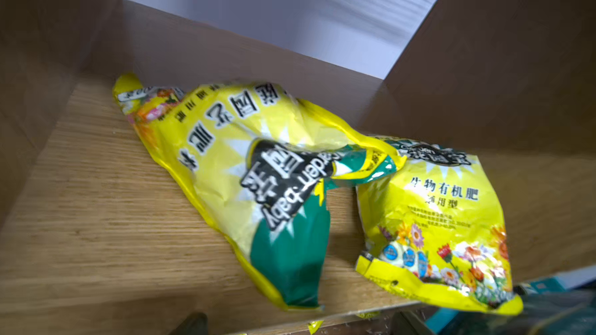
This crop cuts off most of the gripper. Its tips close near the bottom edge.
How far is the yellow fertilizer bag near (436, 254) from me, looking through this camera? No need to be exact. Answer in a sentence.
It's roughly 0.13 m from the lens.
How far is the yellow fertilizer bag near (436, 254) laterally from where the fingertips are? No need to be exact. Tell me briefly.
Something like 0.08 m right.
